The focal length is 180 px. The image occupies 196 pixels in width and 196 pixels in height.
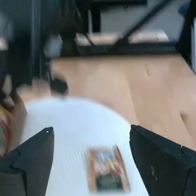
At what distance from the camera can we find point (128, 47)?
59.7 cm

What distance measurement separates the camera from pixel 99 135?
36.1 cm

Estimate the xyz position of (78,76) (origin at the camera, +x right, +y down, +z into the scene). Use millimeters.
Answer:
(-57, -61, 511)

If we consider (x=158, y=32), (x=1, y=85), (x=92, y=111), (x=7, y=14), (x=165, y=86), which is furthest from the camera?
(x=158, y=32)

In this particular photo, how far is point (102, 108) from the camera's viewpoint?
16.45 inches

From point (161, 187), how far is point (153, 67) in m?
0.501

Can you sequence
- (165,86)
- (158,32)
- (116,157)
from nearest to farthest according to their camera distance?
(116,157) < (165,86) < (158,32)

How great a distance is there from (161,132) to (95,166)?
0.504 feet

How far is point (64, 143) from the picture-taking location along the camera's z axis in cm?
34.4

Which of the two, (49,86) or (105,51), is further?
(105,51)

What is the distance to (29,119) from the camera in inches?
15.32

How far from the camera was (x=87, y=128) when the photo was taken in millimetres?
373

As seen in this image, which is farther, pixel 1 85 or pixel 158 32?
pixel 158 32

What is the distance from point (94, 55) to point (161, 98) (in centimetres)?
25.4

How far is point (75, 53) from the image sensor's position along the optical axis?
57.7 centimetres

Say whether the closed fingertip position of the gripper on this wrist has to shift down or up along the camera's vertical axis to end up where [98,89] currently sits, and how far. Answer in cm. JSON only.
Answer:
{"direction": "up", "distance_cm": 4.2}

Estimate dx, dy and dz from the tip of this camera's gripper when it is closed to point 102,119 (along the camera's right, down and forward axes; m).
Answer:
(0.013, 0.026, 0.283)

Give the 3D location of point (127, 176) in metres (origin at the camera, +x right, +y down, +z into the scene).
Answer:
(0.048, 0.129, 0.297)

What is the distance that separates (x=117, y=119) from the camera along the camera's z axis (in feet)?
1.287

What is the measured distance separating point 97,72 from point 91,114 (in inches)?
6.73

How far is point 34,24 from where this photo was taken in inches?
6.74

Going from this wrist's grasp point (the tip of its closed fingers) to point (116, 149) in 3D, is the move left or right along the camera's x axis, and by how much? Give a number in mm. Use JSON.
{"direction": "right", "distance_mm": 38}

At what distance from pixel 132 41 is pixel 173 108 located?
0.305 meters

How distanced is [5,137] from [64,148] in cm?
11.2

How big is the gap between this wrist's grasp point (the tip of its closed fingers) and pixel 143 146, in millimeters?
33

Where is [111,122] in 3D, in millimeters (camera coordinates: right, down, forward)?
(27, 52, 387)

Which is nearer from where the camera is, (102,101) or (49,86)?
(49,86)
